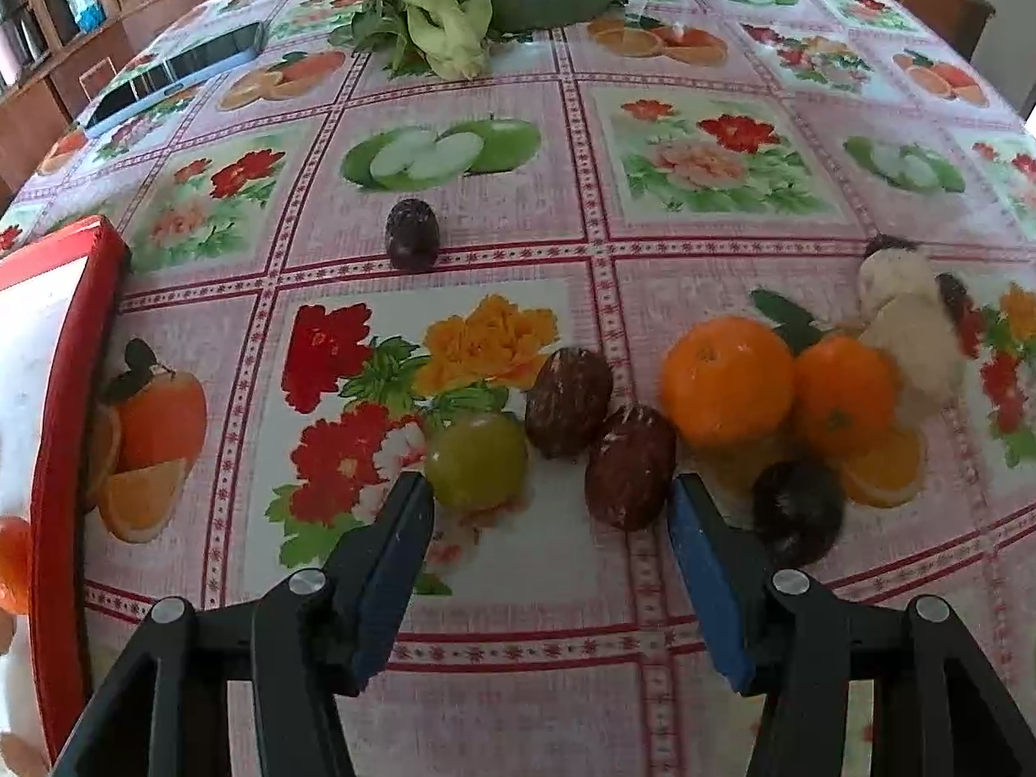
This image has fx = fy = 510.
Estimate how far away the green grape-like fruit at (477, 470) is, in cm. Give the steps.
Actual size ≈ 2.5 cm
Opposite edges: (473, 415), (482, 516)
Apparent size = √((482 − 473)² + (516 − 415)²) = 101 px
Depth = focal length × actual size / apparent size = 510 × 2.5 / 101 = 12.6 cm
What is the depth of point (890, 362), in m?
0.120
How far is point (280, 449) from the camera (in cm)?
13.4
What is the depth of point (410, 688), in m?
0.101
